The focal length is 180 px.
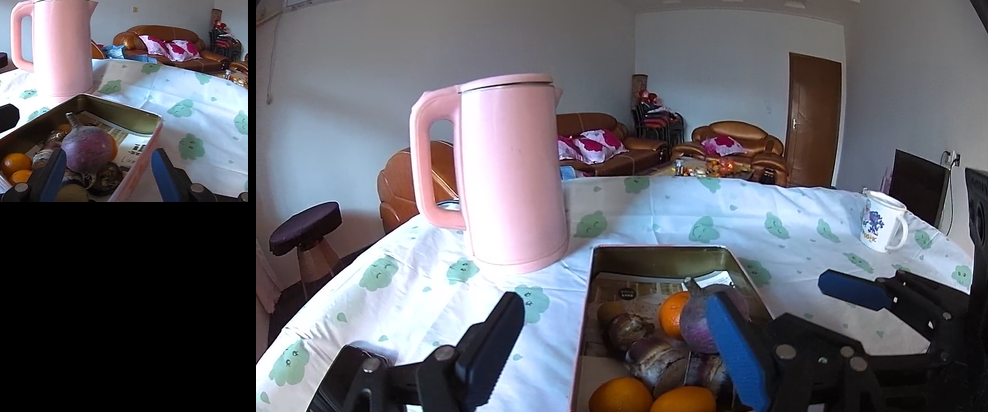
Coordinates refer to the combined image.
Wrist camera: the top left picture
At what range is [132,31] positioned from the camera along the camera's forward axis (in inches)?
107.42

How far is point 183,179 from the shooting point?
0.285 feet

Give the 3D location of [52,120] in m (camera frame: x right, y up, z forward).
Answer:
(-0.107, -0.029, 0.253)

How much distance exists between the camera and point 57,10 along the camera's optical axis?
299 millimetres

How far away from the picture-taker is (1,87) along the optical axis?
38.8 cm

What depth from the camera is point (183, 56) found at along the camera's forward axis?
263.1 centimetres

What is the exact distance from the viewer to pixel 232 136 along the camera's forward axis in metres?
0.294

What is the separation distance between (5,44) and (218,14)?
4.599m

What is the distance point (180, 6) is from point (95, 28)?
1.939m

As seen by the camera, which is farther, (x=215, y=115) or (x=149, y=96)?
(x=149, y=96)

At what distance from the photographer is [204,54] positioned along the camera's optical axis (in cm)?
319.4

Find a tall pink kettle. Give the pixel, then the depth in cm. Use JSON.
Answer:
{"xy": [61, 49], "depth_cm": 33.5}

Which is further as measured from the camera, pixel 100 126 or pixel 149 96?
pixel 149 96

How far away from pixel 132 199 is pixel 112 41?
9.173ft

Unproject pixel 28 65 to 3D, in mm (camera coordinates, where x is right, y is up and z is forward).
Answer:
(-222, 86, 377)

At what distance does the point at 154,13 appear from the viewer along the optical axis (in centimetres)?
297.8

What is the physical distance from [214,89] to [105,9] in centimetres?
255.1

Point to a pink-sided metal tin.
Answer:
[132, 185]

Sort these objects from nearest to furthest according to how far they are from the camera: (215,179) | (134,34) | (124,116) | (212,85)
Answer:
1. (215,179)
2. (124,116)
3. (212,85)
4. (134,34)

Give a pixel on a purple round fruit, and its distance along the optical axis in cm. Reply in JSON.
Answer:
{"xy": [87, 149], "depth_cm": 15.6}
